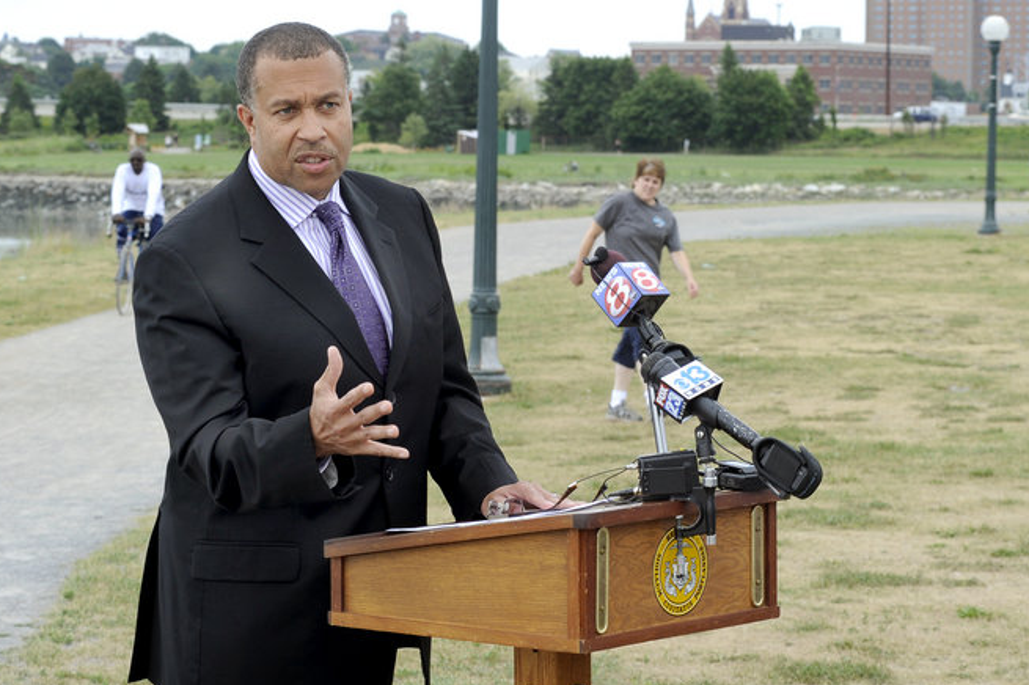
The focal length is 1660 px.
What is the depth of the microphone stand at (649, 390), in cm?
294.5
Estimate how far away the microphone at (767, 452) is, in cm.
275.8
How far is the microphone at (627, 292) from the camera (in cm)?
302.0
